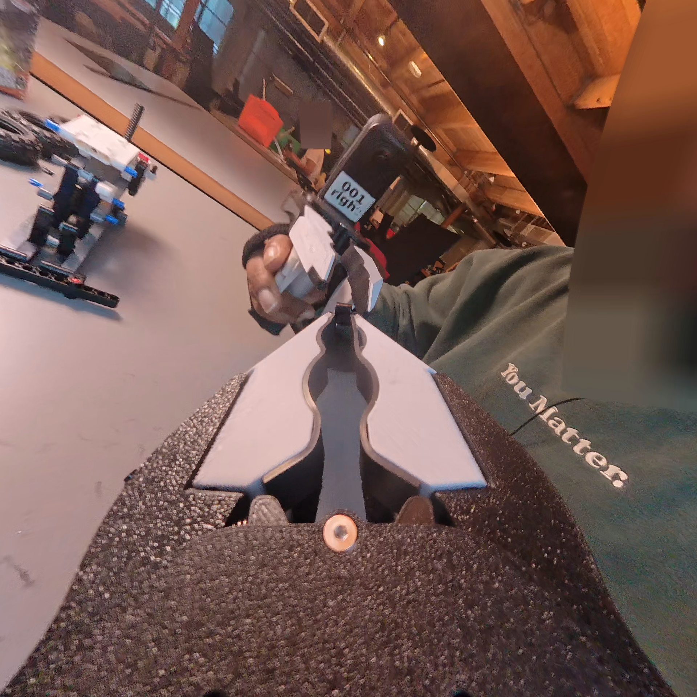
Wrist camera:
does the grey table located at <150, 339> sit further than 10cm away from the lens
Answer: Yes
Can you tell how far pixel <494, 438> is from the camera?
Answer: Around 7.5cm
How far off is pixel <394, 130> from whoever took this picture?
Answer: Around 22.8cm
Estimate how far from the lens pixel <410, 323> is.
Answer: Around 47.2cm
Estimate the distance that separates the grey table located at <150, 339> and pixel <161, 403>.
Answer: Around 6.5cm
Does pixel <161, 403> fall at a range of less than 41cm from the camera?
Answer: Yes
